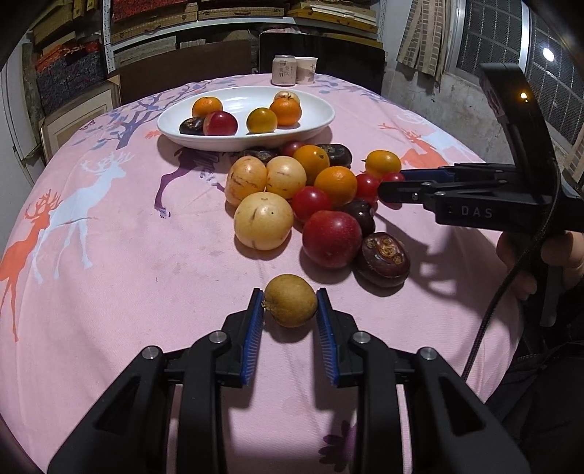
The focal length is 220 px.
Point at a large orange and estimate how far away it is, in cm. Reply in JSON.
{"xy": [337, 181], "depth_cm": 17.2}
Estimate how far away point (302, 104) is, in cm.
33.4
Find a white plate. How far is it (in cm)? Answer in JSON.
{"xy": [238, 101], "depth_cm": 35.0}
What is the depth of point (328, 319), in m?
0.090
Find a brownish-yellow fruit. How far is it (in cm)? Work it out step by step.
Location: (291, 300)
Opposite edges: (272, 279), (308, 320)
Size in the image = sqrt((308 - 272)**2 + (320 - 279)**2) = 55 px
Actual size ~ 2.7 cm
Depth = focal length * actual size / size in the image = 220 * 2.7 / 55 = 10.8 cm
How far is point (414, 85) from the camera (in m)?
1.180
